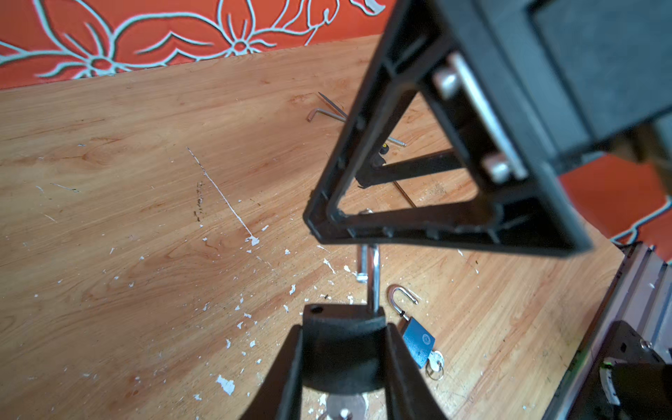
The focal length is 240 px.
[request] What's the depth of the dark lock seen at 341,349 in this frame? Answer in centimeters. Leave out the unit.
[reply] 8.5
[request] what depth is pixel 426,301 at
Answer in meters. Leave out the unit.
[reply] 0.311
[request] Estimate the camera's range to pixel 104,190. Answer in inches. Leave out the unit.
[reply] 11.6
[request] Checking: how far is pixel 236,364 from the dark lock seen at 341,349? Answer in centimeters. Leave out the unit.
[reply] 21.4
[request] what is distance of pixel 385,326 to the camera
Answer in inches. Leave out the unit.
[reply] 3.5
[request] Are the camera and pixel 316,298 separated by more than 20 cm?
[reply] Yes.
